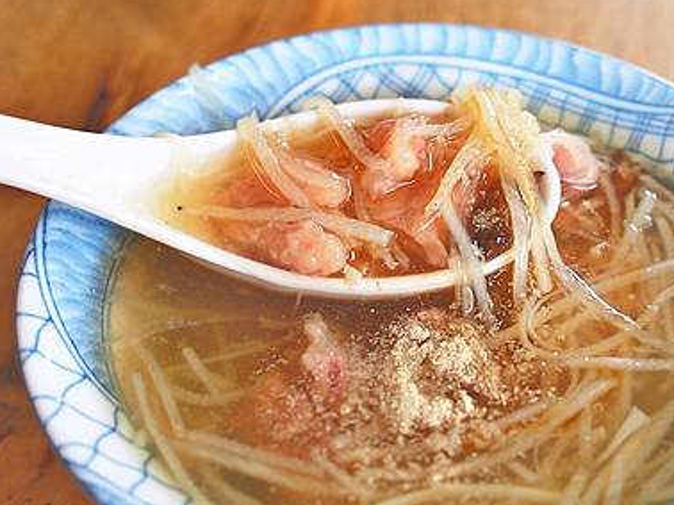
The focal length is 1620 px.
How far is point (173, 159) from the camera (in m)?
0.32
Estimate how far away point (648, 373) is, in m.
0.30
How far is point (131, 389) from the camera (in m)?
0.29
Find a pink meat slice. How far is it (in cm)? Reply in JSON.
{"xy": [325, 357], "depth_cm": 29.5}
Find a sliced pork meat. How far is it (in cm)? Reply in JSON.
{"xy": [304, 247], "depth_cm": 30.4}
